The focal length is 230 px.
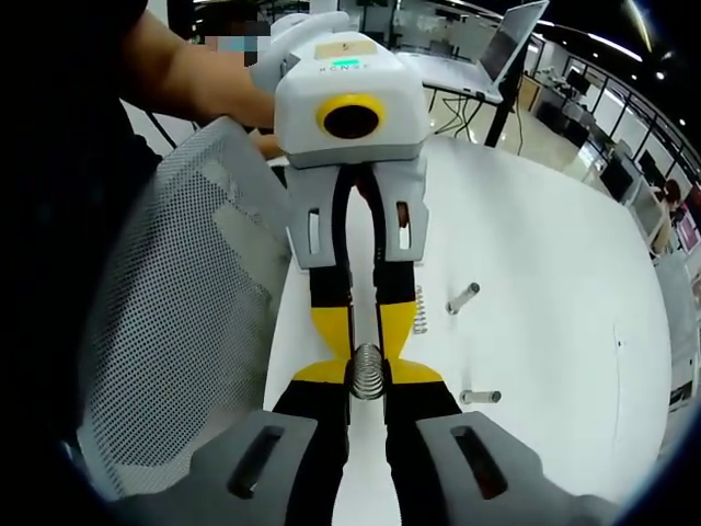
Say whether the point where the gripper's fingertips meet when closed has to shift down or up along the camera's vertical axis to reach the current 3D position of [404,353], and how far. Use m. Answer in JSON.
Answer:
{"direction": "down", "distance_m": 0.033}

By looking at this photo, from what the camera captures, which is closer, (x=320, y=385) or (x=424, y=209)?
(x=320, y=385)

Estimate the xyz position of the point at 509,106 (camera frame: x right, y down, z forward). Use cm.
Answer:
(40.0, -40.7, 41.9)

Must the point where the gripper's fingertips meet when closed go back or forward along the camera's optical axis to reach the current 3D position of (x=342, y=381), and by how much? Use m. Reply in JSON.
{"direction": "back", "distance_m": 0.040}

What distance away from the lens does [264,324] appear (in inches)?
10.82

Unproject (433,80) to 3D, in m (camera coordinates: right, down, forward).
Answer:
(0.132, -0.322, 0.310)

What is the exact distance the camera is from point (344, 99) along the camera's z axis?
6.6 cm

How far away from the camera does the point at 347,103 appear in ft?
0.220

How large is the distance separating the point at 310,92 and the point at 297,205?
68 mm

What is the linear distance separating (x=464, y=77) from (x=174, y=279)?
0.539 meters

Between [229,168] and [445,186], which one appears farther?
[445,186]

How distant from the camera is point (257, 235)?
26.5 centimetres

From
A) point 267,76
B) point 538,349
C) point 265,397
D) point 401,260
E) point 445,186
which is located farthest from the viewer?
point 445,186

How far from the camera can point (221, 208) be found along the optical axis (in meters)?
0.207

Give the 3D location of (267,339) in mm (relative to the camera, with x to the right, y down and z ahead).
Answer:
(-121, 105, 278)

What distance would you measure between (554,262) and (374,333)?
1.058 feet

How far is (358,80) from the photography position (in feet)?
0.206

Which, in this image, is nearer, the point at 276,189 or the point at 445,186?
the point at 276,189

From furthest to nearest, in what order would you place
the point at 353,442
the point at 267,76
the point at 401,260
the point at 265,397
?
the point at 265,397 > the point at 353,442 > the point at 401,260 > the point at 267,76

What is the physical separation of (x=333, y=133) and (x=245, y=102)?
0.174 metres

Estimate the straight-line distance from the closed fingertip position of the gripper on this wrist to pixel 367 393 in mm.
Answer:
33

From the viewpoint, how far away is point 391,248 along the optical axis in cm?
12.4

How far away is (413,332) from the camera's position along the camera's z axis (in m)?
0.232

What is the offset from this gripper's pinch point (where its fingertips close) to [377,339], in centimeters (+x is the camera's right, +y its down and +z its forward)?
(1.4, 1.9, 10.3)

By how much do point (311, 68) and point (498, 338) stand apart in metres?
0.292

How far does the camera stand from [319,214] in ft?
0.407

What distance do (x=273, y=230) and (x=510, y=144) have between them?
286.4 cm
